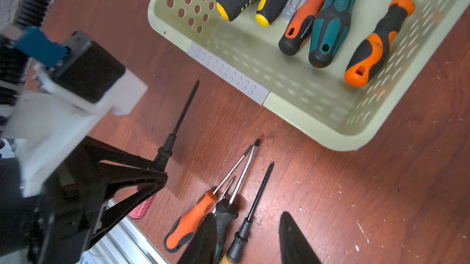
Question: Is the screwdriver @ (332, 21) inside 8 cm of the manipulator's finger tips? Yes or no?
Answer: No.

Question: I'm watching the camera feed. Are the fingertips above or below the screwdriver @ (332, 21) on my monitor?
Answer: Below.

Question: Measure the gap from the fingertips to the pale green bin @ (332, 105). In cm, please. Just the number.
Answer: 13.7

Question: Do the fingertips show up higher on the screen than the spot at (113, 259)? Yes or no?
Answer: Yes.

